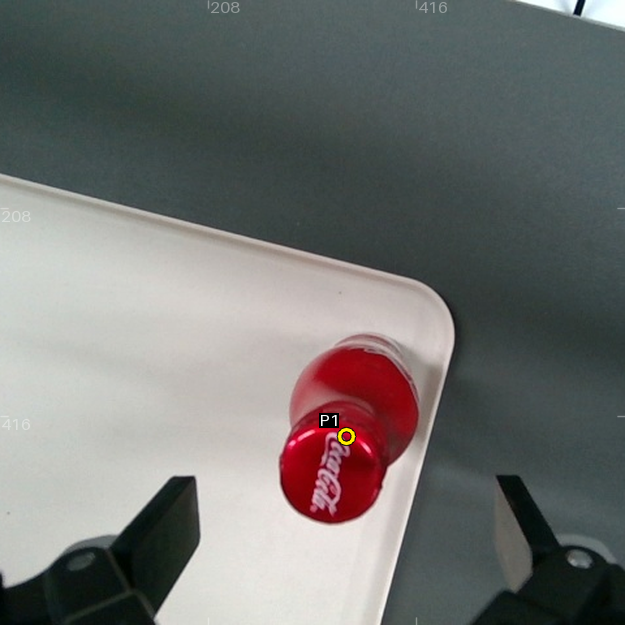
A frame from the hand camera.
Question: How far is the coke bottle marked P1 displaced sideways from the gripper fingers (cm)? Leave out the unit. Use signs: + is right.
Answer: 0.3

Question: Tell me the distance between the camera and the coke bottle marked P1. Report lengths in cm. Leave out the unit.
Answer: 13.3

